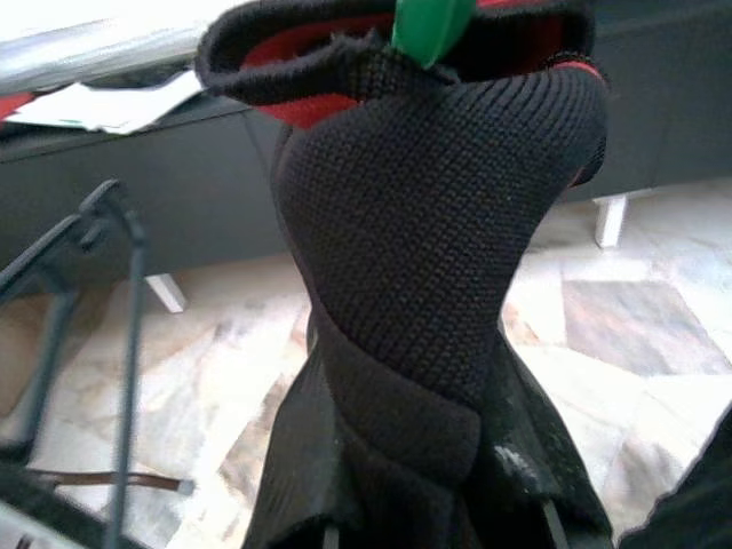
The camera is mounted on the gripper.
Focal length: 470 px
### What is the true 3D distance from pixel column 565, row 451 to pixel column 703, row 397?
a) 0.965 metres
b) 2.511 metres
c) 1.557 metres
d) 4.052 metres
a

### checking depth order, pixel column 538, row 25 or pixel column 615, row 484 nearer the camera?
a) pixel column 538, row 25
b) pixel column 615, row 484
a

### In the actual world, pixel column 615, row 484 is how far from pixel column 278, row 90?
a) 1.242 metres
b) 1.767 metres
c) 0.873 metres
d) 0.614 metres
c

